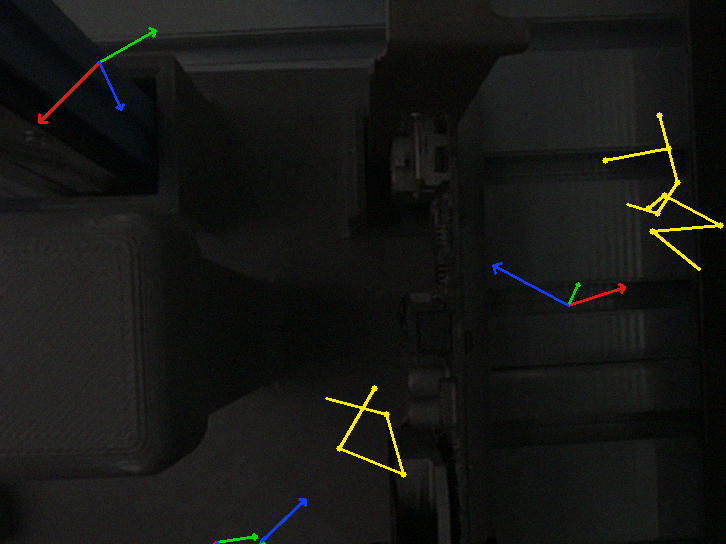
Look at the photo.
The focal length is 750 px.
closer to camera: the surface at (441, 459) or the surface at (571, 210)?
It looks like the surface at (441, 459) is nearer.
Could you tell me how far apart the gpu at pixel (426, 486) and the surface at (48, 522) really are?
Looks like 5.2 inches.
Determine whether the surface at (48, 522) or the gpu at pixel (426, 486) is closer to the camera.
It's the gpu at pixel (426, 486).
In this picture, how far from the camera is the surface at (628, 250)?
8.8 inches, roughly.
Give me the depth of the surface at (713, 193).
Estimated at 8.1 inches.
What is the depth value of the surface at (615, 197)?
The camera is 8.8 inches from the surface at (615, 197).
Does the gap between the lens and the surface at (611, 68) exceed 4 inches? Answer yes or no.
yes
